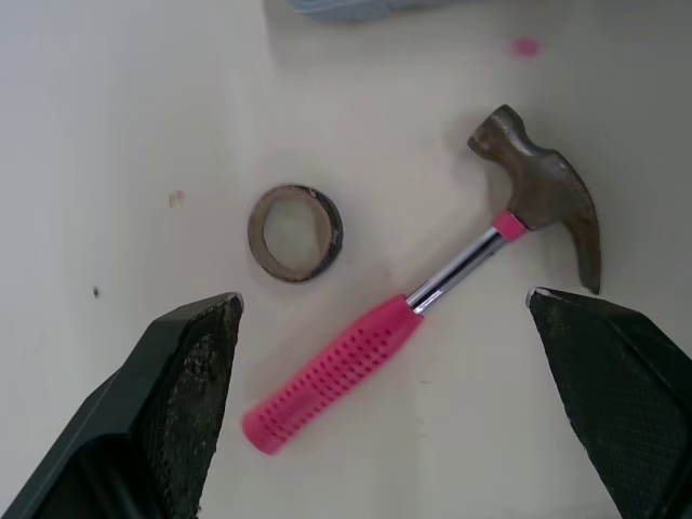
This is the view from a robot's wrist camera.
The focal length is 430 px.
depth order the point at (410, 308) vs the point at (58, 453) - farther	the point at (410, 308)
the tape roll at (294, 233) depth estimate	19 cm
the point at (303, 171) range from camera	18 cm
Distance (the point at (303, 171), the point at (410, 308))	7 cm
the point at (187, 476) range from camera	7 cm
